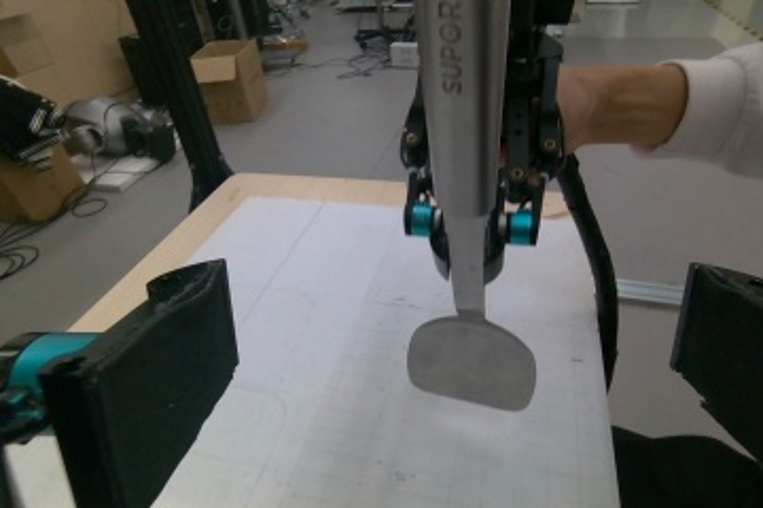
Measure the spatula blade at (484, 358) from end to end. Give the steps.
True size: about 8.6 cm
Endpoints: (410, 341), (535, 371)
Size in pixels = sqrt((535 - 410)^2 + (371 - 341)^2) = 129 px
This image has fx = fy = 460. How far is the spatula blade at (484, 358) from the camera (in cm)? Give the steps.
Distance from the camera = focal length * true size / size in pixels = 460 * 8.6 / 129 = 30.7 cm
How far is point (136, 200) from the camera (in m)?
1.957
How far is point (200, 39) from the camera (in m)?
3.174
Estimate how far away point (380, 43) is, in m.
3.585
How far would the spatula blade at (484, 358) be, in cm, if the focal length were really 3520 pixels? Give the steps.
Distance from the camera = focal length * true size / size in pixels = 3520 * 8.6 / 129 = 234.7 cm
